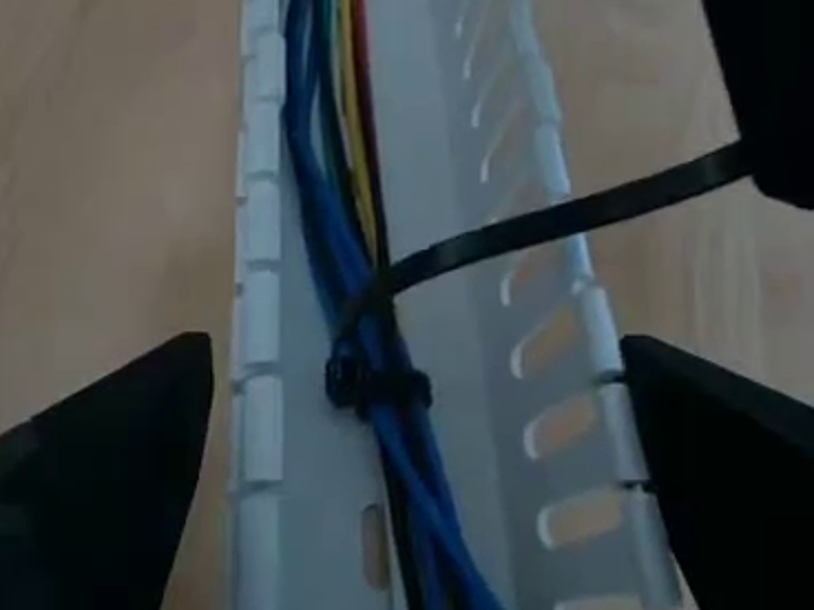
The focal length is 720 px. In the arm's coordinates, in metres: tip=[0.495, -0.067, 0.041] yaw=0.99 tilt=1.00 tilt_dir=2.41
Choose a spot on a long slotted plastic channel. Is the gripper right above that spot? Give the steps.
Long slotted plastic channel: pixel (304, 498)
Where the gripper would land: (362, 442)
Error right in the image ≈ -0.010 m
Error up in the image ≈ -0.010 m
Image right, in the arm's axes = (cos(yaw), sin(yaw)) = (cos(0.99), sin(0.99)) = (0.549, 0.836)
Image up, in the arm's axes = (-sin(yaw), cos(yaw)) = (-0.836, 0.549)
Move = error right × image right + error up × image up = -0.010 × (0.549, 0.836) + (-0.010) × (-0.836, 0.549) = (0.003, -0.014) m
New position = tip + move = (0.495, -0.067) + (0.003, -0.014) = (0.498, -0.081) m
Length of the move = √(0.003² + (-0.014)²) = 0.014 m
Lined up (within 0.02 m)? 0.014 < 0.02, so yes
